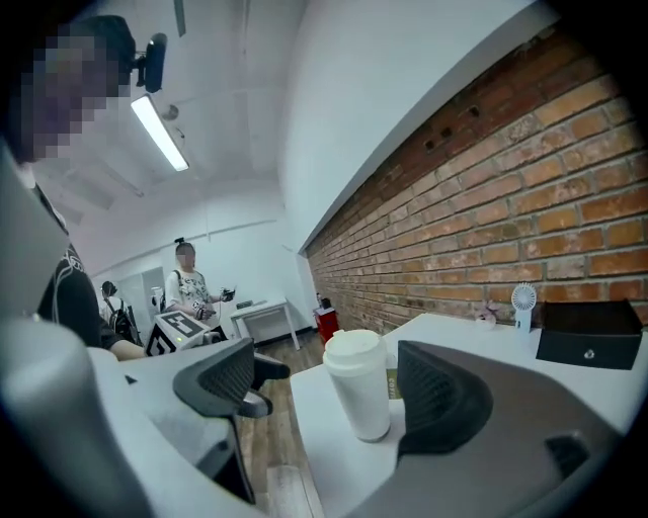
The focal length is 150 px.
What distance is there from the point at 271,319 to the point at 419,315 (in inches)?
91.25

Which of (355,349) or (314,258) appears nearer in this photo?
(355,349)

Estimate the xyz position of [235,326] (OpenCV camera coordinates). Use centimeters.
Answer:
(-124.2, 88.1, 187.0)

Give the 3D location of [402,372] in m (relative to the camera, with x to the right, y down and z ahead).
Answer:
(0.040, 0.056, 0.063)

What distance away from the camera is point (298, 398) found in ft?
1.033

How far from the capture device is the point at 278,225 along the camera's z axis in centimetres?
262.3

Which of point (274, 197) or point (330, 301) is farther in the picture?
point (274, 197)

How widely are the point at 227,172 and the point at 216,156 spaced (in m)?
0.451

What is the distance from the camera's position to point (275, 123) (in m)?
1.604

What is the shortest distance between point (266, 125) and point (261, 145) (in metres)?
0.378

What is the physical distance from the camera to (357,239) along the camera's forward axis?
1.000 m

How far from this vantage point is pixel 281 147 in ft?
6.020

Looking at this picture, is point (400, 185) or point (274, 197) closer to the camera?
point (400, 185)

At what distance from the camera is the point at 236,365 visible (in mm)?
66

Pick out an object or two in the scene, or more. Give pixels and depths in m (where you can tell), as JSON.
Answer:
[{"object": "person", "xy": [192, 287]}, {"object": "bottle", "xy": [359, 384], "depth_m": 0.164}]

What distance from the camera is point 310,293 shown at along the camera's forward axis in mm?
2613

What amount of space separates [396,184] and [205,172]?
3051 millimetres

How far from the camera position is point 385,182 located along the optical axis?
0.647m
